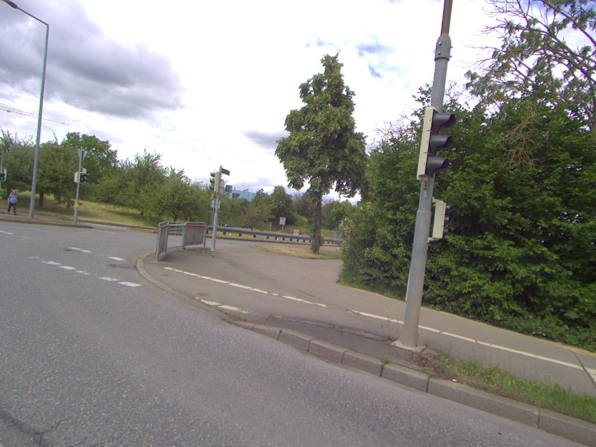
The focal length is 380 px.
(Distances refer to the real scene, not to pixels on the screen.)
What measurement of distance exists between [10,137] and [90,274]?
4286 cm

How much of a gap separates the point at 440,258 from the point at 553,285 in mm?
2409

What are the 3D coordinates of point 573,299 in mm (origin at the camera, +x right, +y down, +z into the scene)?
(5920, 1582, 8020)

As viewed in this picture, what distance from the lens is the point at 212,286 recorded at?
8.46 meters

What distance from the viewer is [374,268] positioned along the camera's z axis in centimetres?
1167

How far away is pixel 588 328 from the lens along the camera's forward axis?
303 inches

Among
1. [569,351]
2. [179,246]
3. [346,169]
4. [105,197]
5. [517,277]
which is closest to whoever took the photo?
[569,351]

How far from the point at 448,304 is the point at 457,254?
121cm

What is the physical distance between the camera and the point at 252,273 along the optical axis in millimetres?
11499

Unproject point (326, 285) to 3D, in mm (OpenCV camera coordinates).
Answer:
(834, 1735, 11065)

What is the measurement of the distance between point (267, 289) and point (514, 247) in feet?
19.9

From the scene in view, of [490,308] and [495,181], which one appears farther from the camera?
[495,181]

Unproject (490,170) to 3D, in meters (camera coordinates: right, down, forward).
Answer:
(4.53, -1.19, 8.90)

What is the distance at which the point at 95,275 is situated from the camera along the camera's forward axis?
8.27m

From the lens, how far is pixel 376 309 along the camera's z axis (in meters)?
8.30

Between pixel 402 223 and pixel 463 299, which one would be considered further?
pixel 402 223

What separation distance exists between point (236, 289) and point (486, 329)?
17.8ft

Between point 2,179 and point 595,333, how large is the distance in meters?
40.4

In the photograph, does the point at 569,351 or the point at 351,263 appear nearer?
the point at 569,351

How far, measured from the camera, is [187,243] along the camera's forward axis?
1529 centimetres

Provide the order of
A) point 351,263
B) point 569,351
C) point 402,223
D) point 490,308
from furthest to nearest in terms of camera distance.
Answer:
point 351,263 > point 402,223 > point 490,308 > point 569,351

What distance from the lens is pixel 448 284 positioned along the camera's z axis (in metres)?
9.97

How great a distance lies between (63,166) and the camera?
3470cm
